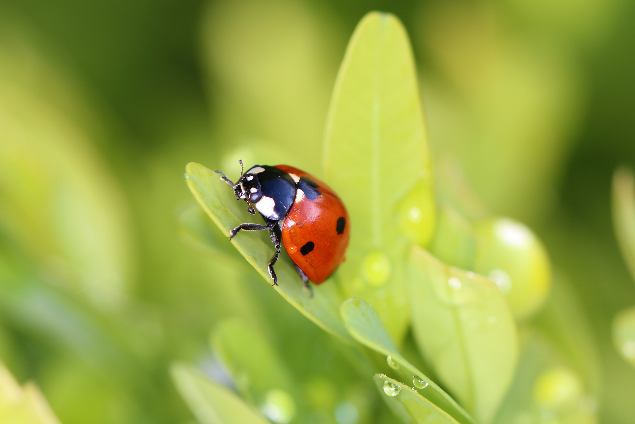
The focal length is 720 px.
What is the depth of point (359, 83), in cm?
3.1
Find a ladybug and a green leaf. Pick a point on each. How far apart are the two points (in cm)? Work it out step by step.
Ladybug: at (298, 218), depth ≈ 3.6 cm
Green leaf: at (380, 164), depth ≈ 3.2 cm
Offset across the image ≈ 0.4 cm
Depth offset = 3.6 - 3.2 = 0.4 cm
Straight-line distance = √(offset across the image² + depth offset²) = √(0.4² + 0.4²) = 0.6 cm
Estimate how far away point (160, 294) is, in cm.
4.9
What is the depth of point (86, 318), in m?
0.039
